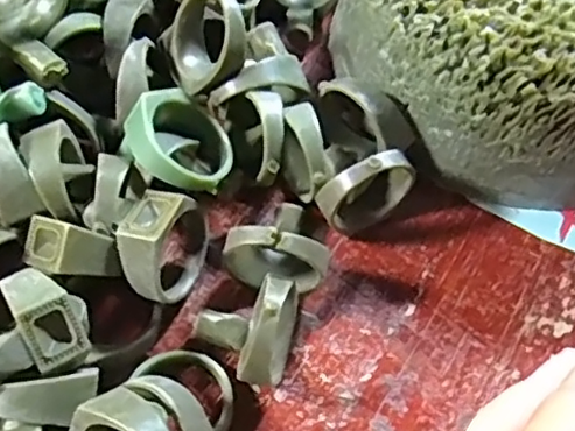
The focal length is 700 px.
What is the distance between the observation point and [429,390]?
17.4 cm

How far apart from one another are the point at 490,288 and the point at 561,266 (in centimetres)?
2.1

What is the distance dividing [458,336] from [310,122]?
0.067m

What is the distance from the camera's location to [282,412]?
17.1cm

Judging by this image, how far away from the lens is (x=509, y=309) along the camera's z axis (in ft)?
0.603

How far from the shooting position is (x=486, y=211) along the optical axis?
0.644ft

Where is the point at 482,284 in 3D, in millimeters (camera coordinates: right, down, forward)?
(52, 18, 187)

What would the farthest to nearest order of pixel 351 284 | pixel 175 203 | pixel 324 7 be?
pixel 324 7 > pixel 351 284 > pixel 175 203

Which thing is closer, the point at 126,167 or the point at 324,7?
the point at 126,167

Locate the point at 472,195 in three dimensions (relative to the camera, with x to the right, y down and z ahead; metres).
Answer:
(0.052, -0.006, 0.197)

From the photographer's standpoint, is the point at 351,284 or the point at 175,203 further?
the point at 351,284

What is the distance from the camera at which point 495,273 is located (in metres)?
0.188

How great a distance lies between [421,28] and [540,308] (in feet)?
0.259

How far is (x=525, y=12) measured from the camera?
17.0cm

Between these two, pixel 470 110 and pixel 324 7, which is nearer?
pixel 470 110

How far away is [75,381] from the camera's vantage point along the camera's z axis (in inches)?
5.94

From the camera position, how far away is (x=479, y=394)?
0.173 m

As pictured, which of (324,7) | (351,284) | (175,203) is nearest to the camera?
(175,203)

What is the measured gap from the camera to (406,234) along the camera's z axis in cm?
19.3

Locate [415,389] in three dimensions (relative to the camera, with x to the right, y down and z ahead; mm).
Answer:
(32, 43, 174)

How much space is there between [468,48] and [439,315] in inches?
2.67

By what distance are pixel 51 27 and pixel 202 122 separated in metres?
0.050

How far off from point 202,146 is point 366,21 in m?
0.056
